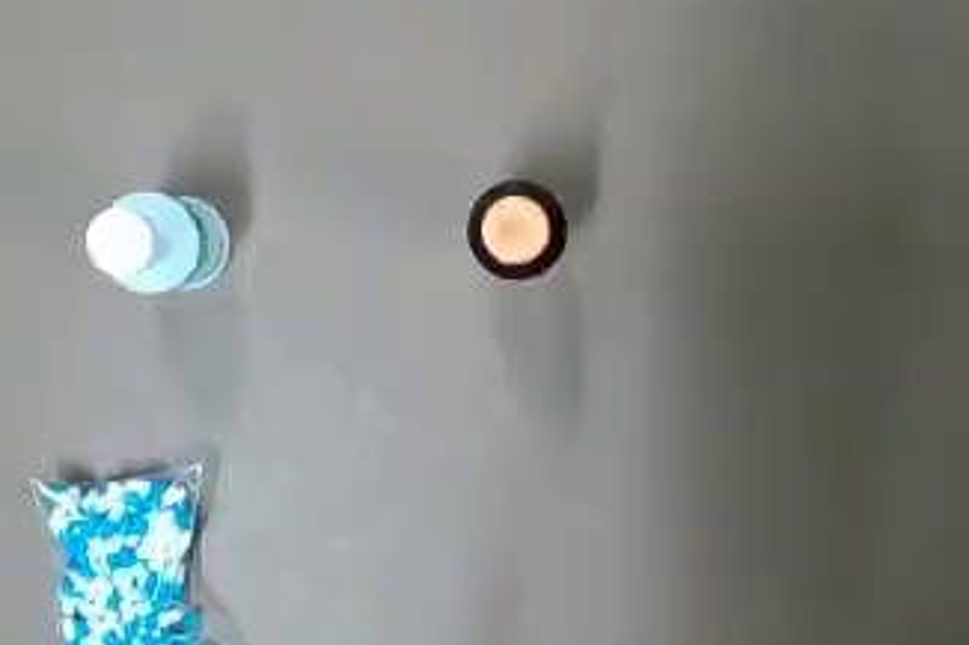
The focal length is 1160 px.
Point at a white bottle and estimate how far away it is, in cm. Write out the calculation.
Pixel: (156, 239)
Edge pixels: (159, 194), (159, 292)
Span in pixels = 292 − 194 = 98 px
Actual span ≈ 4.4 cm
Distance from the camera = focal length × actual span ÷ span in pixels = 1160 × 4.4 ÷ 98 = 52.1 cm
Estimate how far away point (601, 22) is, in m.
0.58
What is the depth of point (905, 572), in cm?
60.7
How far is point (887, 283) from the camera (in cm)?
58.9
